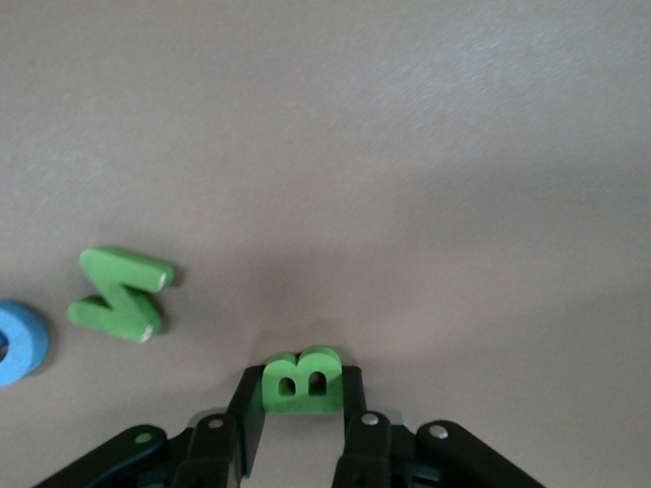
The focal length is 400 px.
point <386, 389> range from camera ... 159 mm
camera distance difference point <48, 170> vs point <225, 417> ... 27 mm
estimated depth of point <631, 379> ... 160 mm
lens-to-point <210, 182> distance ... 146 mm
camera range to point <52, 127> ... 143 mm
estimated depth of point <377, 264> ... 152 mm
